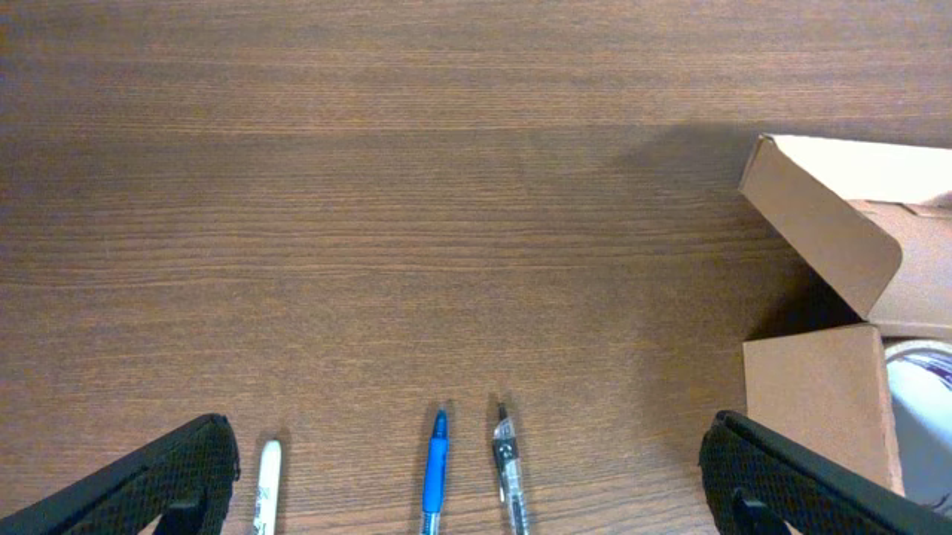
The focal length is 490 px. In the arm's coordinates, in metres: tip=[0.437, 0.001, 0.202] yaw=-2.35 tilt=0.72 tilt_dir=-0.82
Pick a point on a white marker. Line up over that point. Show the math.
White marker: pixel (269, 476)
Where the gripper would land: (464, 411)
Offset right in the picture ≈ -0.111 m
Offset up in the picture ≈ -0.037 m
Picture right, in the arm's axes = (cos(yaw), sin(yaw)) = (cos(-2.35), sin(-2.35)) = (-0.703, -0.711)
Picture up, in the arm's axes = (-sin(yaw), cos(yaw)) = (0.711, -0.703)
Move = offset right × picture right + offset up × picture up = -0.111 × (-0.703, -0.711) + (-0.037) × (0.711, -0.703) = (0.052, 0.105) m
Goal = tip + move = (0.437, 0.001) + (0.052, 0.105) = (0.489, 0.106) m
Length of the move = √(0.052² + 0.105²) = 0.117 m
Lined up to begin with (within 0.02 m)? 0.117 ≥ 0.02, so no
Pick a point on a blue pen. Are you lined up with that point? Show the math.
Blue pen: pixel (435, 480)
Where the gripper would land: (464, 411)
Offset right in the picture ≈ -0.016 m
Offset up in the picture ≈ -0.038 m
Picture right, in the arm's axes = (cos(yaw), sin(yaw)) = (cos(-2.35), sin(-2.35)) = (-0.703, -0.711)
Picture up, in the arm's axes = (-sin(yaw), cos(yaw)) = (0.711, -0.703)
Move = offset right × picture right + offset up × picture up = -0.016 × (-0.703, -0.711) + (-0.038) × (0.711, -0.703) = (-0.016, 0.038) m
Goal = tip + move = (0.437, 0.001) + (-0.016, 0.038) = (0.421, 0.039) m
Length of the move = √((-0.016)² + 0.038²) = 0.041 m
Lined up (within 0.02 m)? 0.041 ≥ 0.02, so no
